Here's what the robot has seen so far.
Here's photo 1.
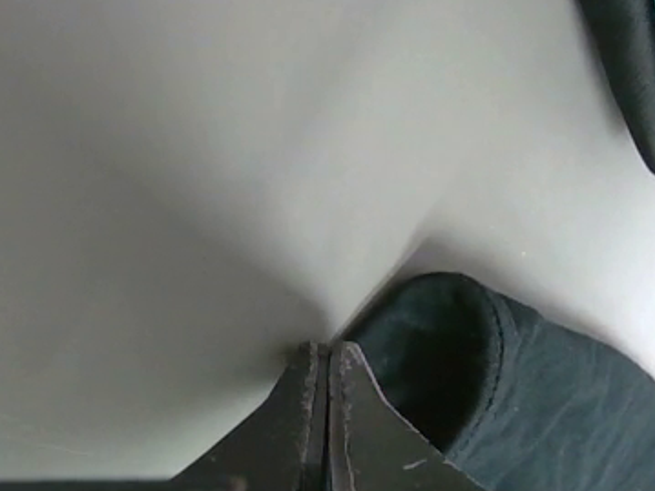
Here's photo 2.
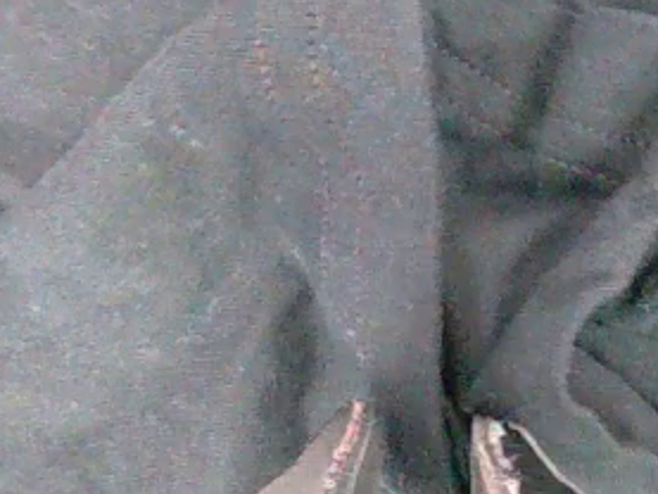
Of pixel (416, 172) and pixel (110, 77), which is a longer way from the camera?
Pixel (110, 77)
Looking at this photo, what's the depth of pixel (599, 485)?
About 135 mm
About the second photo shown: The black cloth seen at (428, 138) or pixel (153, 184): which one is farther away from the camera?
Pixel (153, 184)
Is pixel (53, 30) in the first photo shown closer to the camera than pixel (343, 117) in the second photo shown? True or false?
True
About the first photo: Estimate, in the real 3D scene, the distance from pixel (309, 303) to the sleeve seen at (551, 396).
About 111 mm
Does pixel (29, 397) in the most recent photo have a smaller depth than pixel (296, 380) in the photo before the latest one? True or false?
False
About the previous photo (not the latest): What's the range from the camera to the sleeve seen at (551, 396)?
About 217 mm
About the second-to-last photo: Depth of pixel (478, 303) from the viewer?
About 168 mm
